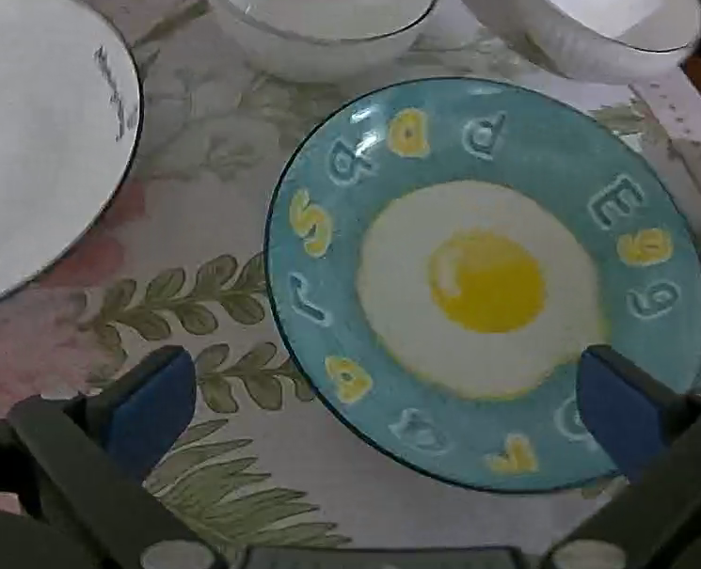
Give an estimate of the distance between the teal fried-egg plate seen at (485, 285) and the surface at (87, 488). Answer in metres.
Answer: Close to 0.271m.
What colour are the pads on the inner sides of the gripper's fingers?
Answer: The pads are dark blue.
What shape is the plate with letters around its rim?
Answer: The plate is round.
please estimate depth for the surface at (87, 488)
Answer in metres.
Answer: Somewhere near 0.076m.
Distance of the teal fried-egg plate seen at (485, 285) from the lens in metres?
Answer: Maybe 0.329m.
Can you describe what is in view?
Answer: A teal plate with a fried egg picture and raised letters around its rim lies on a surface with a floral and leaf pattern. Part of a white dish with a dark edge is on the left, and two more white dishes are partly visible at the top. The two fingers of a gripper reach in from the bottom corners.
